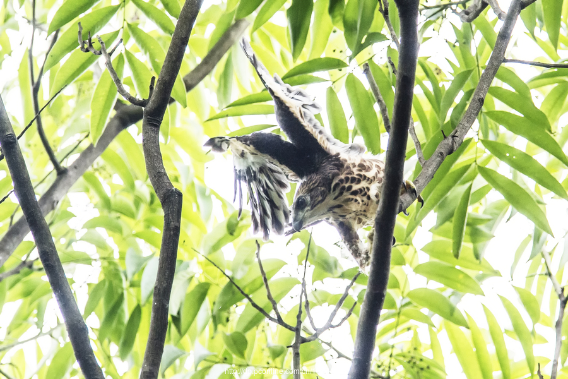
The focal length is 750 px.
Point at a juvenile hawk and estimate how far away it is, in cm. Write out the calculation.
Location: (307, 164)
Endpoints: (242, 41), (369, 259)
Size in pixels = sqrt((369 - 242)^2 + (259 - 41)^2) = 252 px
True size ≈ 33.3 cm
Depth = focal length * true size / size in pixels = 750 * 33.3 / 252 = 99.1 cm
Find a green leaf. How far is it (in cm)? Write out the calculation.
Location: (104, 100)
Endpoints: (93, 143), (120, 54)
Size in pixels = sqrt((120 - 93)^2 + (143 - 54)^2) = 93 px
True size ≈ 12.9 cm
Depth = focal length * true size / size in pixels = 750 * 12.9 / 93 = 104.0 cm
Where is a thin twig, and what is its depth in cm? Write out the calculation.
Location: (248, 297)
Endpoints: (192, 249), (293, 331)
Size in pixels = sqrt((293 - 192)^2 + (331 - 249)^2) = 130 px
True size ≈ 14.2 cm
Depth = focal length * true size / size in pixels = 750 * 14.2 / 130 = 81.9 cm
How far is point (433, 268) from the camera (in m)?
1.006
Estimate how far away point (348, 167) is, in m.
0.992
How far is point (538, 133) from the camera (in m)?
0.926
